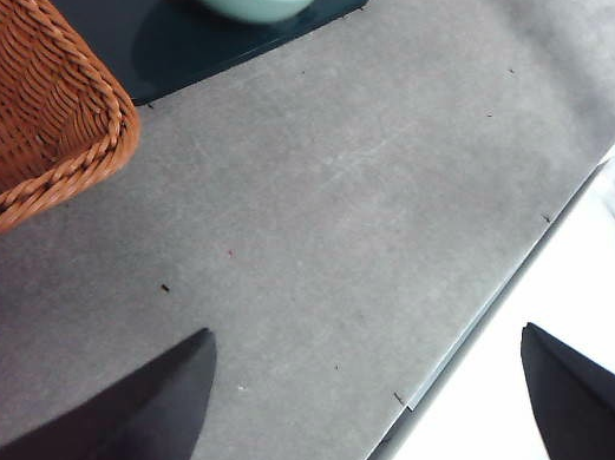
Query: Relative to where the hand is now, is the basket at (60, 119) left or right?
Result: left
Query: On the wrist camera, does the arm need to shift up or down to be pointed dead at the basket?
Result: up
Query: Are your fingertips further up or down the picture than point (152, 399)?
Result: up
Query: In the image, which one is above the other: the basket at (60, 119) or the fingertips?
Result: the basket at (60, 119)
